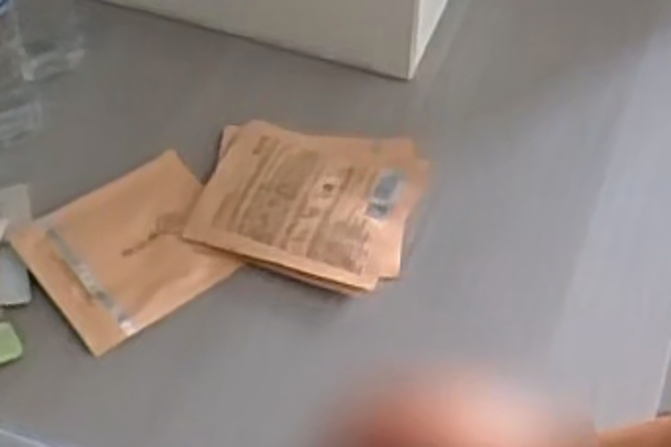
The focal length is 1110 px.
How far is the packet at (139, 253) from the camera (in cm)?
70.4
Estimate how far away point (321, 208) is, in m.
0.70
